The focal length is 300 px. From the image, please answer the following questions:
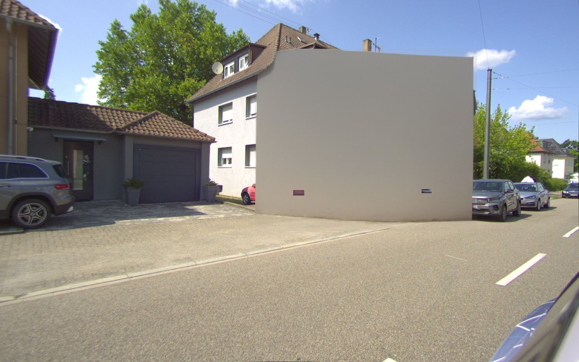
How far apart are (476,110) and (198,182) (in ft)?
97.1

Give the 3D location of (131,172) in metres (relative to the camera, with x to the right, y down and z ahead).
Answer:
(-6.29, -0.19, 12.18)

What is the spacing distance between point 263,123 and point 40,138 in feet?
31.5

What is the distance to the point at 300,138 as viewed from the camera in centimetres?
1688

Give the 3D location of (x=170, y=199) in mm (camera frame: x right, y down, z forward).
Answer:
(-5149, 962, 13399)

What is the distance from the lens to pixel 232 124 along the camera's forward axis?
19010mm

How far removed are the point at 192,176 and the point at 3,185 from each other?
7.45 meters

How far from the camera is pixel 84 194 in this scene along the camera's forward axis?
11857 mm

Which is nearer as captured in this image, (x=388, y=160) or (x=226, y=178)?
(x=226, y=178)

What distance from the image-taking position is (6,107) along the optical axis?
9138 mm

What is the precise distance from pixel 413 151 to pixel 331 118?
1059 centimetres

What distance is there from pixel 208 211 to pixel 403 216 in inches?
295

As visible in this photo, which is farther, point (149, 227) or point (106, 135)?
point (106, 135)

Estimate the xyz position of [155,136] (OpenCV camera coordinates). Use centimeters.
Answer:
(-544, -167, 1254)

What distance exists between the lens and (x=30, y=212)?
7192mm

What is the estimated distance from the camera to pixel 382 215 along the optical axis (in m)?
11.7

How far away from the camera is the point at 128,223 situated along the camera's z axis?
27.0ft

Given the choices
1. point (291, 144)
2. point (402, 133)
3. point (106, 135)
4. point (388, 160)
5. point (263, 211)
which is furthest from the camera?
point (402, 133)

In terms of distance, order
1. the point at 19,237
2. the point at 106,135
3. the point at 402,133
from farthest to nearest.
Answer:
the point at 402,133 > the point at 106,135 > the point at 19,237

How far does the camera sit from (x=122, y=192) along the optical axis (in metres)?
12.3

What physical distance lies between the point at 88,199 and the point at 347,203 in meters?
11.5

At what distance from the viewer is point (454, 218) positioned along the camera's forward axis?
1173 centimetres

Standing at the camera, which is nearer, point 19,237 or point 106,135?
point 19,237
